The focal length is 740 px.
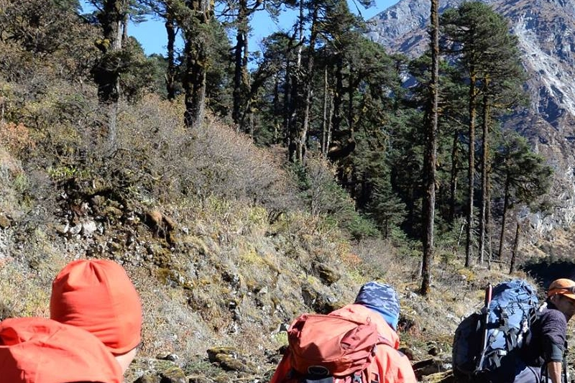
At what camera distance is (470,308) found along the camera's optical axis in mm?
23576

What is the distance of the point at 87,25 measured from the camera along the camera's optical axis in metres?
21.8

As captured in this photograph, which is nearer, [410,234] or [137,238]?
[137,238]

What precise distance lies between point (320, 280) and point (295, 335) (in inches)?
550

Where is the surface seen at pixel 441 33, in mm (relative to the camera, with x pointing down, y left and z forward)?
(-7076, -7004, 33861)

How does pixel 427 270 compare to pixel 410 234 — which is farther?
pixel 410 234

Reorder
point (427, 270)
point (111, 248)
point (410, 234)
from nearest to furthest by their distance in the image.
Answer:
point (111, 248)
point (427, 270)
point (410, 234)

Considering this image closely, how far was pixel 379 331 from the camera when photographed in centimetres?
326

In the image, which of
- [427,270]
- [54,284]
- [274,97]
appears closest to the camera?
[54,284]

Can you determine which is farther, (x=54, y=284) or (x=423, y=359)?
(x=423, y=359)

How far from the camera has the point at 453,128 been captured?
1530 inches

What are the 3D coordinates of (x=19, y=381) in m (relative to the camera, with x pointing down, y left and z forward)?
(0.46, 0.62, 1.86)

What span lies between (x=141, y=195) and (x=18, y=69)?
13.0ft

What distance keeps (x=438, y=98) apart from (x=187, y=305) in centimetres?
1455

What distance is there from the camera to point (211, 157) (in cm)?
1636

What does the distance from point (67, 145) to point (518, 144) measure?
34.3 m

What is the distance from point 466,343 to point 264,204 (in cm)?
1267

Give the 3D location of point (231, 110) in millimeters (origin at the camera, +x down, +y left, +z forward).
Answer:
(-3724, 2455, 37169)

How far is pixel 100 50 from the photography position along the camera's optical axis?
15599 mm

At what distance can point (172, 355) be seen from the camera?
1170 cm

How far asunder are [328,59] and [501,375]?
31.7 m

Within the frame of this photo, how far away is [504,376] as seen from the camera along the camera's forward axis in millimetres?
4566

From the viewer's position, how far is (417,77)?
103 ft
